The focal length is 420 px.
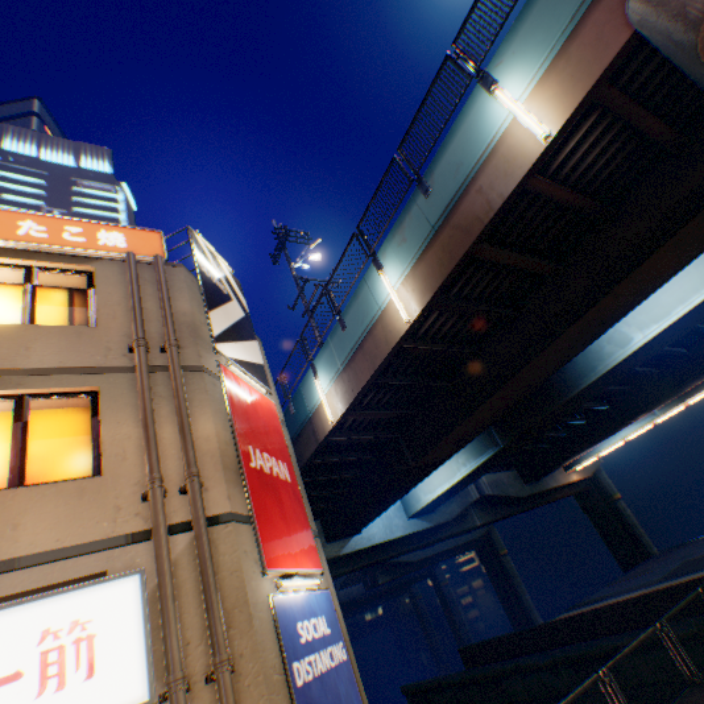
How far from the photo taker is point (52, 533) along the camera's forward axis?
580cm

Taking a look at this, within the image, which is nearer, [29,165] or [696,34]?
[696,34]

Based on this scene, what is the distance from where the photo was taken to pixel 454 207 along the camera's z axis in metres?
9.61

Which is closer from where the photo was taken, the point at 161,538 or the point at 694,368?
the point at 161,538

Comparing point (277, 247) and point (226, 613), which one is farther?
point (277, 247)

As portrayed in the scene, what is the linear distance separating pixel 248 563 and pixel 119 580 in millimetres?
1813

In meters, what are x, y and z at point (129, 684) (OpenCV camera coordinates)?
(-2.57, 3.87, 4.98)

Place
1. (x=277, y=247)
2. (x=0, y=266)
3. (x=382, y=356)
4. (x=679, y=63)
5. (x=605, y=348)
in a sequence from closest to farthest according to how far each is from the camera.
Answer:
(x=679, y=63) < (x=0, y=266) < (x=382, y=356) < (x=605, y=348) < (x=277, y=247)

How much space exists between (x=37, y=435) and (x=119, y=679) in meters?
3.98

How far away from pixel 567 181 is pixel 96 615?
11047 mm

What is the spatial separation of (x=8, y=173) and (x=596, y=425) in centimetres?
6221

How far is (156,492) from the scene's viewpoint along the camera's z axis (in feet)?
20.7

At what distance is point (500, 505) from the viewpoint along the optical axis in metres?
30.3

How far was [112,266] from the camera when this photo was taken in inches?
360

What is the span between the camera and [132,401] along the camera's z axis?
7437mm

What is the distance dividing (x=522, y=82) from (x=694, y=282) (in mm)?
9412

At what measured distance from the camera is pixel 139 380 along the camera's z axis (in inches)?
291

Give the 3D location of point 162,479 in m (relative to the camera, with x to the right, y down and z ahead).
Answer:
(-2.84, 1.93, 6.48)

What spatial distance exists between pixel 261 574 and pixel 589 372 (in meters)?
14.0

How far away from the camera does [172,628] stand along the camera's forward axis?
5360 mm

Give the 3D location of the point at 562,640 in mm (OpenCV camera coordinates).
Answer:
(8318, 11351, 16209)

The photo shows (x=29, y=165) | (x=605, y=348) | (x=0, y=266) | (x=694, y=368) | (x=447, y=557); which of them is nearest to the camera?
(x=0, y=266)

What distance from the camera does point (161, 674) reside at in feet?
17.5
